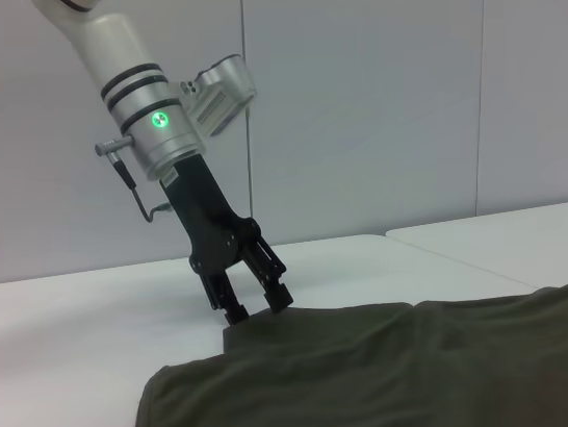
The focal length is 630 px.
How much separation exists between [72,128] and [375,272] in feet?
1.313

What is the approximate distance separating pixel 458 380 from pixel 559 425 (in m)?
0.073

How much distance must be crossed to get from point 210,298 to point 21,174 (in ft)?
1.021

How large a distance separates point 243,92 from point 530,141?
2.093 feet

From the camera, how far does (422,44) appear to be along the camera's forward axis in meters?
0.942

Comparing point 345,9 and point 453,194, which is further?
point 453,194

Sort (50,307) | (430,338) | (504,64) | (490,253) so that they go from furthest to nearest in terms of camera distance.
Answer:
(504,64)
(490,253)
(50,307)
(430,338)

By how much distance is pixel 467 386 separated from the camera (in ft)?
1.426

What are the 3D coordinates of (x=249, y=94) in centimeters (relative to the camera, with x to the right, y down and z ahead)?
(-3.4, -11.7, 61.8)

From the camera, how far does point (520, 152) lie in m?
1.062

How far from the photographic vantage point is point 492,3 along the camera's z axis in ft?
3.211

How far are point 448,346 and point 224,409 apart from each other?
192 millimetres

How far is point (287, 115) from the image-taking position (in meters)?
0.874

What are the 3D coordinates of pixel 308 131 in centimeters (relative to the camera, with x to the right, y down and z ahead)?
(3.5, -11.6, 89.2)

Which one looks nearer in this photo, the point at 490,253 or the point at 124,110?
the point at 124,110

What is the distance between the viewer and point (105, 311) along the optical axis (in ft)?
2.125

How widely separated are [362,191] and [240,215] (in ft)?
0.646

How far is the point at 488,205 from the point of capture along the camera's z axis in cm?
105.7

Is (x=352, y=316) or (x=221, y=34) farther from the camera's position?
(x=221, y=34)

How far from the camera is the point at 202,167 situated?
1.827ft

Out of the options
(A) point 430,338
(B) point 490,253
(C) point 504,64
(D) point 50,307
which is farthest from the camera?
(C) point 504,64

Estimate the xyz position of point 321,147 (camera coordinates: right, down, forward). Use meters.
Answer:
(0.055, -0.095, 0.905)

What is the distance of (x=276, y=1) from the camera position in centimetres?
83.4
